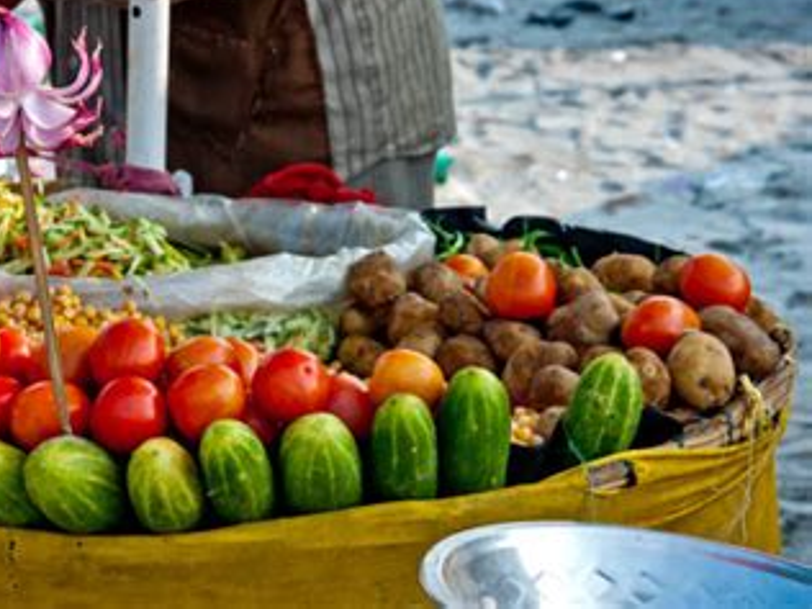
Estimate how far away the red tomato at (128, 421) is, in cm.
265.8
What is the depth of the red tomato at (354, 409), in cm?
273.4
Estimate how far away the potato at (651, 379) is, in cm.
295.1
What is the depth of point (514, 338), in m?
3.135
